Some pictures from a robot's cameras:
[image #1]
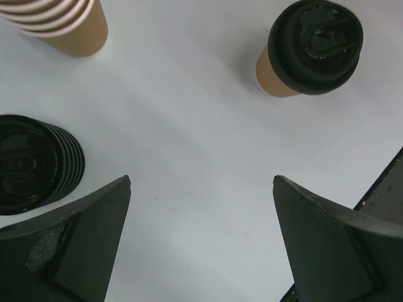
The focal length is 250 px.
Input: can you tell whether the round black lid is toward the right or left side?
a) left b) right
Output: b)
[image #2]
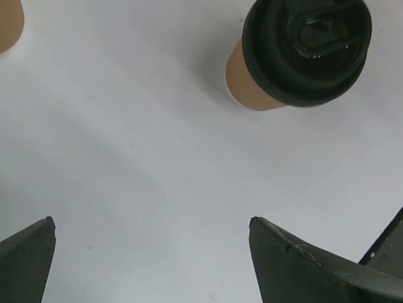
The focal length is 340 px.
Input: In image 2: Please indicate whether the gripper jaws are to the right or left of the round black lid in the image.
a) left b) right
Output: a)
